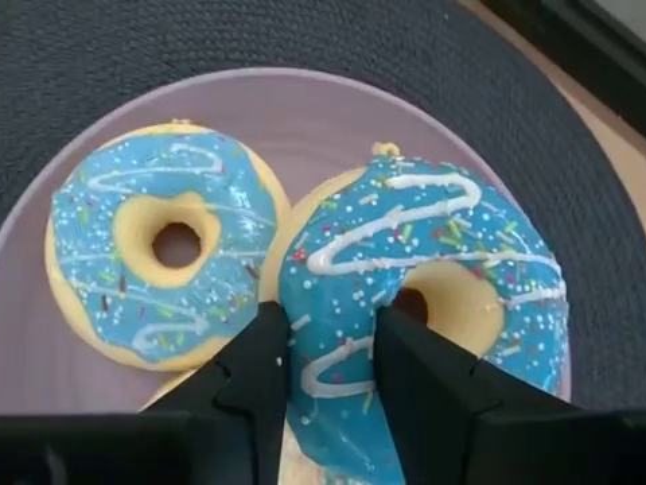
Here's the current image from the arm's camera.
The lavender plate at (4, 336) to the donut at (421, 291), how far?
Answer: 129 millimeters.
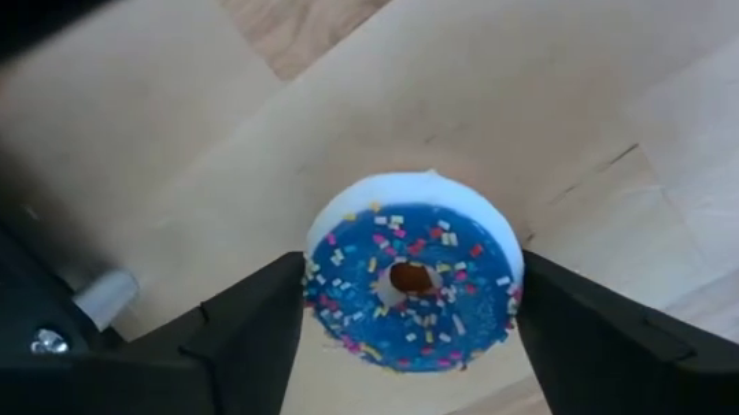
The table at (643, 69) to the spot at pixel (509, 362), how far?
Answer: 92 millimeters.
